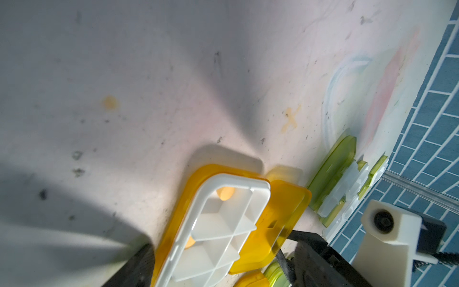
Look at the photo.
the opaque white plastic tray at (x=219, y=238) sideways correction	left: 0.003 metres
